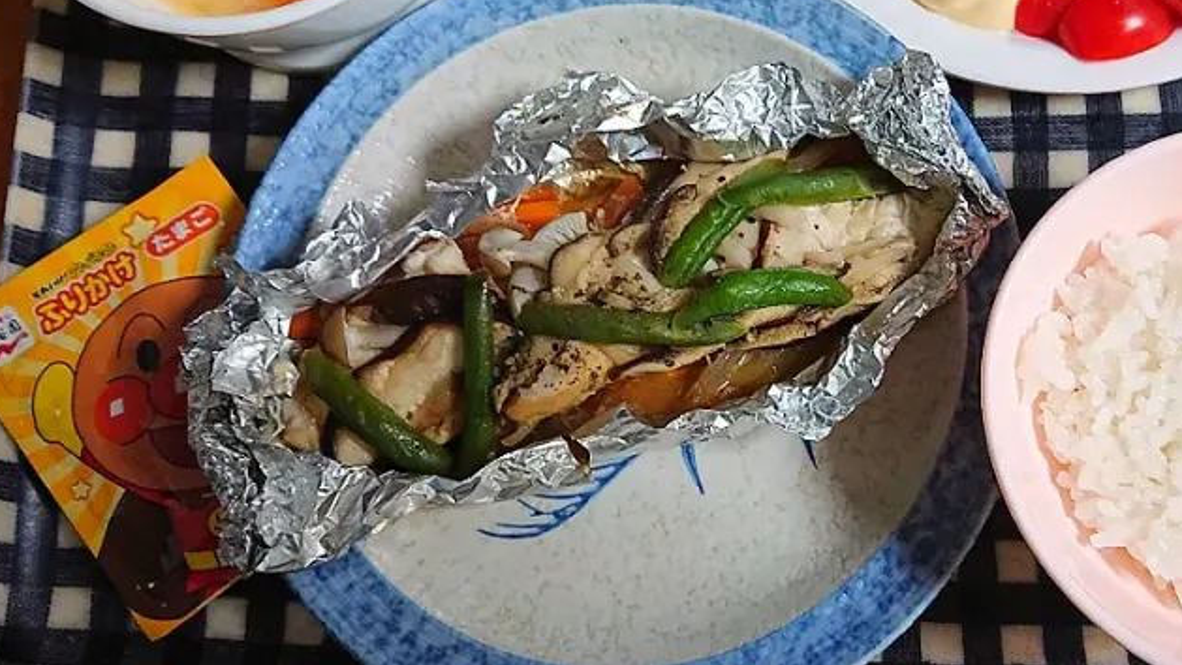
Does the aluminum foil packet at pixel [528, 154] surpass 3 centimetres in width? Yep
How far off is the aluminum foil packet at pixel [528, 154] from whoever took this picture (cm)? 32 centimetres
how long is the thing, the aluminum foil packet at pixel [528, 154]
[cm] 17 centimetres
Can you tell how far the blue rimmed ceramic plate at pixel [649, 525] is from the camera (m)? 0.33 metres
